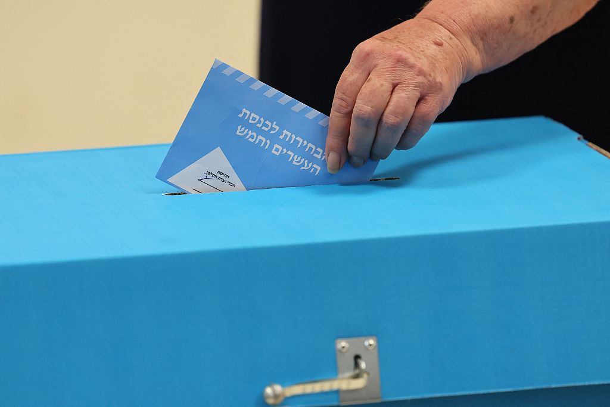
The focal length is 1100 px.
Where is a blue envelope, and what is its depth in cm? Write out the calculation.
Pixel: (250, 140)
Edges: (179, 132), (376, 163)
Apparent size = sqrt((376 - 179)**2 + (163 - 132)**2) = 199 px
True size ~ 14.5 cm
Distance from the camera = focal length * true size / apparent size = 1100 * 14.5 / 199 = 80.2 cm
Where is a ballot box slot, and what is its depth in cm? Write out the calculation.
Pixel: (372, 180)
Edges: (162, 193), (399, 177)
Apparent size = sqrt((399 - 162)**2 + (193 - 177)**2) = 238 px
True size ~ 17.5 cm
Distance from the camera = focal length * true size / apparent size = 1100 * 17.5 / 238 = 80.9 cm
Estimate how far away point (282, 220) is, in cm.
73.4
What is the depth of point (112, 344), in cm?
69.5
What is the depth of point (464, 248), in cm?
70.5
